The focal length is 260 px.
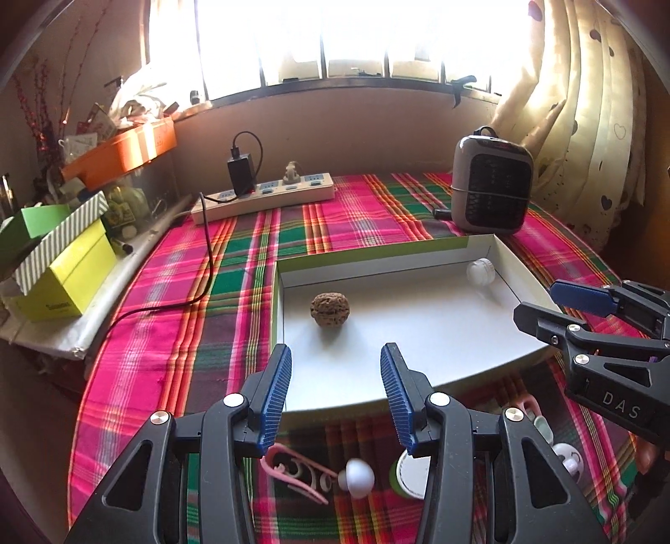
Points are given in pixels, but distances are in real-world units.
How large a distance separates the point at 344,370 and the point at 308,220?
239 millimetres

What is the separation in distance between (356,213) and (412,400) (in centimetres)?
32.2

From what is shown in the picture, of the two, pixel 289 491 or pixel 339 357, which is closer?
pixel 289 491

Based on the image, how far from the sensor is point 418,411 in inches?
2.84

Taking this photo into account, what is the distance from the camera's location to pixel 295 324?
0.219 m

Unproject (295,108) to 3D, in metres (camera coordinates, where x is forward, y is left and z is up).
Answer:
(0.461, 0.087, 0.382)

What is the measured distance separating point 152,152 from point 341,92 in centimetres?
40.9

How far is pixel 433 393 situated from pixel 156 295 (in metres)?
0.313

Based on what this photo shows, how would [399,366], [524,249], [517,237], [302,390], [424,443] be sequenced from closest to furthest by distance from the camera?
1. [424,443]
2. [399,366]
3. [302,390]
4. [524,249]
5. [517,237]

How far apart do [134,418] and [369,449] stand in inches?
7.65

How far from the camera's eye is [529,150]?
397mm

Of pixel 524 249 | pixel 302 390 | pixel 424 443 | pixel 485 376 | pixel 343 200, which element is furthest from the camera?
pixel 343 200

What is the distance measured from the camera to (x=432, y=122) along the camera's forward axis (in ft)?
1.579

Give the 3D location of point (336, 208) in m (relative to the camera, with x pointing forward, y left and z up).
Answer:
(0.385, -0.002, 0.117)

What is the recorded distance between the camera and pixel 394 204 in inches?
15.44

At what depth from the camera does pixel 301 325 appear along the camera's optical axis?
218mm

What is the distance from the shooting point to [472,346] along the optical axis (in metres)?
0.187

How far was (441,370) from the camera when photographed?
17.6 centimetres

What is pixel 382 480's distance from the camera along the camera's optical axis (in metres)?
0.123

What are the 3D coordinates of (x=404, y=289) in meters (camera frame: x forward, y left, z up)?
(0.242, -0.066, -0.005)

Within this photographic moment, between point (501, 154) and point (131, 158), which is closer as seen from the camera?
point (501, 154)

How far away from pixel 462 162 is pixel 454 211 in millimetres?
70

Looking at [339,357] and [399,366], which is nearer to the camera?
[399,366]
